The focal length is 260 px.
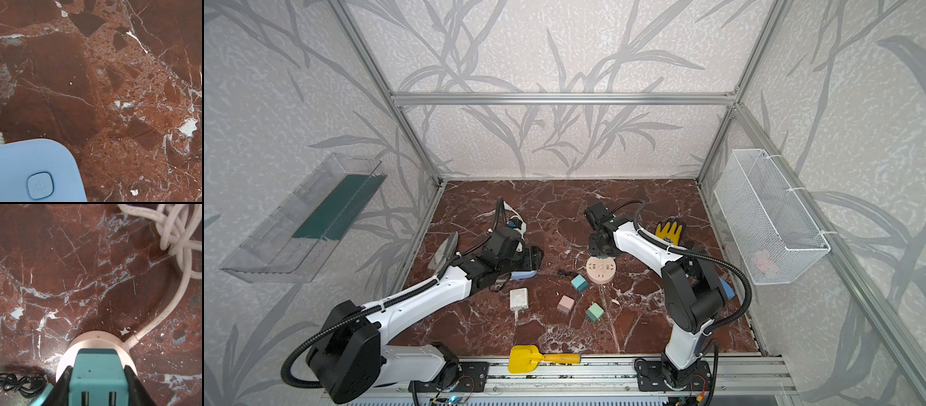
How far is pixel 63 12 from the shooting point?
25.1 cm

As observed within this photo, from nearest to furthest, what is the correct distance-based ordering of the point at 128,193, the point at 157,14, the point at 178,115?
1. the point at 128,193
2. the point at 178,115
3. the point at 157,14

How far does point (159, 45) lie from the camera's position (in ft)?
0.854

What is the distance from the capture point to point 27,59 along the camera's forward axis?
23.1 centimetres

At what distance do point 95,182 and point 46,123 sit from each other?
0.192ft

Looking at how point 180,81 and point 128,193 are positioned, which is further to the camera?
point 180,81

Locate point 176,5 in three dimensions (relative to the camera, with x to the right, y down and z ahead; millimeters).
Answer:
(82, -94, 280)

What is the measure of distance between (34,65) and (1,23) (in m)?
0.042

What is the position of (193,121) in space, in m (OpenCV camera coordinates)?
(0.090, 0.018, 0.241)

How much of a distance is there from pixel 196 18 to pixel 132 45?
84mm

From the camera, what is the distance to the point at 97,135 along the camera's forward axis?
22.1cm

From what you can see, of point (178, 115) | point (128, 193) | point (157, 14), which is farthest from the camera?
point (157, 14)

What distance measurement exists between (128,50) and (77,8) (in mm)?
58

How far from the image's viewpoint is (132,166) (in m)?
0.217

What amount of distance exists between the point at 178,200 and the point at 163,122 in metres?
0.066

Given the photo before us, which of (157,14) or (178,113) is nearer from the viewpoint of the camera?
(178,113)

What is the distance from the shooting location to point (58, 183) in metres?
0.175

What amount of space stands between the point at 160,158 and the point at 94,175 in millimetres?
60

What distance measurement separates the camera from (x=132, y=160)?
0.718 feet

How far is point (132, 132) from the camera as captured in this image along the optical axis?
0.745ft

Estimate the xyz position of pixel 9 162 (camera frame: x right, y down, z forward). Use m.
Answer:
(-0.056, 0.037, 0.174)

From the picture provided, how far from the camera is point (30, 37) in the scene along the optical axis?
9.35 inches
